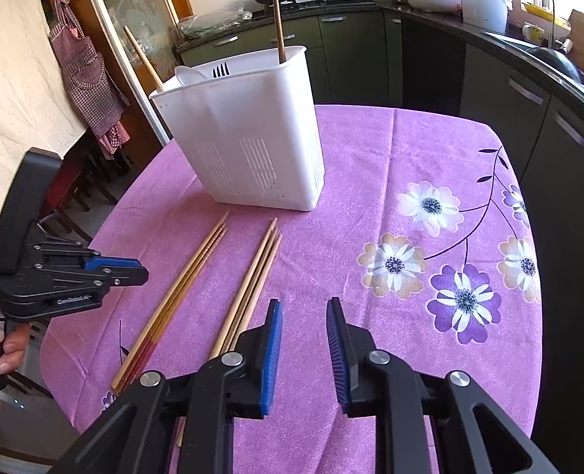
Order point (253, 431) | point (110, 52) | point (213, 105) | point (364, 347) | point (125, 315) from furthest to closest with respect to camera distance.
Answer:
point (110, 52) > point (125, 315) > point (213, 105) > point (253, 431) > point (364, 347)

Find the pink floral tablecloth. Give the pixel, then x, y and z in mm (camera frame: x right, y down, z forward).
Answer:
(389, 166), at (115, -85, 295)

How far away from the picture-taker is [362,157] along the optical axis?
12.33 inches

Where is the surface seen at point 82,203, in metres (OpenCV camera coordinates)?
(-1.829, -0.306, 1.791)

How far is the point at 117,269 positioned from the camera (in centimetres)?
19.2

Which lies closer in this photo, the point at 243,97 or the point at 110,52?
the point at 243,97

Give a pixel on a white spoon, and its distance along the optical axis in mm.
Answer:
(189, 75), 216 mm

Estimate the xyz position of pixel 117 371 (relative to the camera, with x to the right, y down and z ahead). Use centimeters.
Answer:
(-18.6, 13.9, 21.0)

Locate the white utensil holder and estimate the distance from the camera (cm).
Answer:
[250,132], 20.6 cm

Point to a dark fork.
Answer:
[220, 72]

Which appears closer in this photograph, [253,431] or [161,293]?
[253,431]

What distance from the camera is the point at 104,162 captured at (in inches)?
75.10

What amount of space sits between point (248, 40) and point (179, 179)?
4.605ft

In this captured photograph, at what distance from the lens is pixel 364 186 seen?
283 millimetres

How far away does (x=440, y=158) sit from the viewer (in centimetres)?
28.7

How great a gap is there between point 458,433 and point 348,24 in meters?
1.757

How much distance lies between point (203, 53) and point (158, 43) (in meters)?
0.304

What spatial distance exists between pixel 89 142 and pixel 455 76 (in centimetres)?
249.8

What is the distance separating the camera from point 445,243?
0.221 m

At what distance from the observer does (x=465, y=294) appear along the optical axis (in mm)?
188

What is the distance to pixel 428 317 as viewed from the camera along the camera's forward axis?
0.186 m
